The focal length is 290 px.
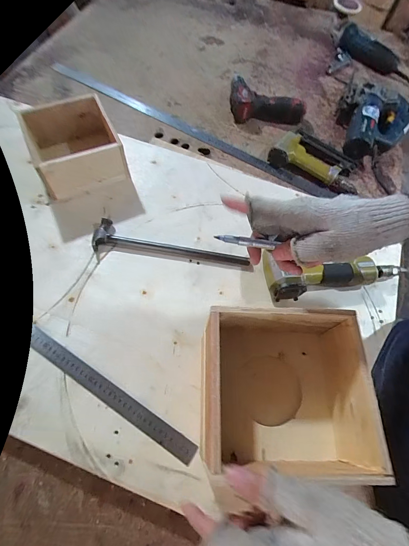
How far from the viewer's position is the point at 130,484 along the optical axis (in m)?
0.403

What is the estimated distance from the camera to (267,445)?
34.2 centimetres

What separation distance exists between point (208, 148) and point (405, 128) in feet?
1.614

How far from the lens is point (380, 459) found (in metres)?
0.267

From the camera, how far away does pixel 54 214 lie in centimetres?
58.1

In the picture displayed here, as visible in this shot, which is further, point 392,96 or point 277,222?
point 392,96

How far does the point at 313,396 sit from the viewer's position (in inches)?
14.44

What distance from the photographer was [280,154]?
26.83 inches

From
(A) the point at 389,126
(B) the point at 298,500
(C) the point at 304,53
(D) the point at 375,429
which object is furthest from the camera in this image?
(C) the point at 304,53

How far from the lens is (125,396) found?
448mm

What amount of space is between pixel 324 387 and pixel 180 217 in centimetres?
40.4

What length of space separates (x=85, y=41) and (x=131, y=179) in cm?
57.2

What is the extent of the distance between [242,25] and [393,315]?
106.6cm

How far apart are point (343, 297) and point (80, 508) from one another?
0.540 meters

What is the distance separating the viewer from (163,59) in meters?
0.911

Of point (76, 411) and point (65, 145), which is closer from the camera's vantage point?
point (76, 411)

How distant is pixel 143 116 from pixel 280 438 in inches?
31.44

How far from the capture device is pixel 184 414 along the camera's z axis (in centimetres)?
44.5

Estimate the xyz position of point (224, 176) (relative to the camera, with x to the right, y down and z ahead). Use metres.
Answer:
(0.047, -0.220, 0.658)

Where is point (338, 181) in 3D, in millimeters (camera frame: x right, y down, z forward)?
(314, -213, 674)

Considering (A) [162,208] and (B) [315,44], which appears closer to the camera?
(A) [162,208]

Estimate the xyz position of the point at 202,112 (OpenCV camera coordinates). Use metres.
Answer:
(-0.007, -0.435, 0.784)

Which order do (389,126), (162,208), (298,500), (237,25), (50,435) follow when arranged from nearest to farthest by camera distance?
(298,500) → (50,435) → (162,208) → (389,126) → (237,25)
